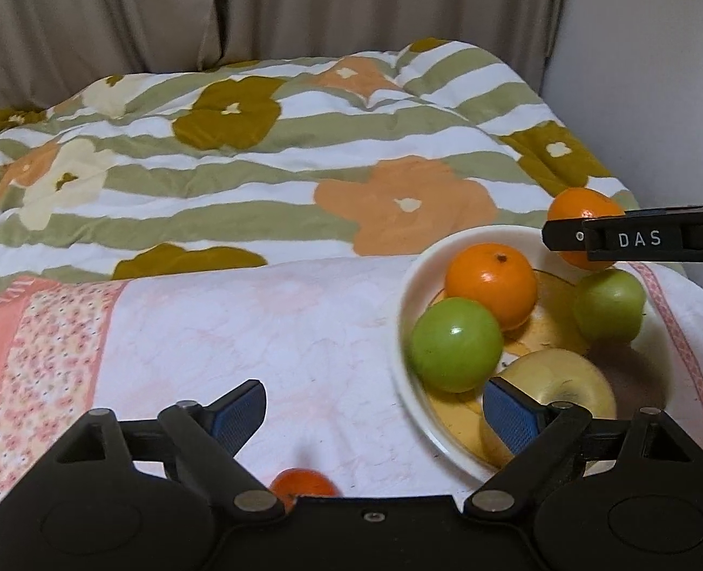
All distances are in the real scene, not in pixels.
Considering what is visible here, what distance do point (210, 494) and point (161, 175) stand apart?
0.750 metres

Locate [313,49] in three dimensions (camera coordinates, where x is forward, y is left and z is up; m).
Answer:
(1.103, 0.126, 0.738)

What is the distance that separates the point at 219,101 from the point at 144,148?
0.205 meters

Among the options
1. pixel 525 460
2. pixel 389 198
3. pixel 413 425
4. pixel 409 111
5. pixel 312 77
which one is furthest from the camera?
pixel 312 77

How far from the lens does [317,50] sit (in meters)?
1.107

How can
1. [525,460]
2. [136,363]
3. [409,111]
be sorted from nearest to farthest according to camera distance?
[525,460], [136,363], [409,111]

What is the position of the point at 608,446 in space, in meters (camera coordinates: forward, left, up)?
(0.081, -0.065, -0.041)

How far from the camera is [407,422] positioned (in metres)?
0.227

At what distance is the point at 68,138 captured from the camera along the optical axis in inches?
30.02

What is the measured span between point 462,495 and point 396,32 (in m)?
1.275

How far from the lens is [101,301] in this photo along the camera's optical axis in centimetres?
28.3

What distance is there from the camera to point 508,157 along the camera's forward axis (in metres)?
0.684

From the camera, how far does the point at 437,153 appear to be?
69.5 centimetres

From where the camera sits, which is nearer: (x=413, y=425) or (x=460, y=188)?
(x=413, y=425)

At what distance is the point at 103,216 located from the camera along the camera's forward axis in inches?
24.77

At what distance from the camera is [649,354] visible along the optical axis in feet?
0.728

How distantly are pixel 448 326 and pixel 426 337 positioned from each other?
0.013m

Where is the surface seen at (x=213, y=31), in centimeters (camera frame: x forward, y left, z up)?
(88.6, 38.2, 68.5)

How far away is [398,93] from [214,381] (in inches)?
33.19

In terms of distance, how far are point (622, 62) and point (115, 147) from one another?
125.8 cm

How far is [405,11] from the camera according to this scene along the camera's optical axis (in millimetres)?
1025

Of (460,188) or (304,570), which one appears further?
(460,188)
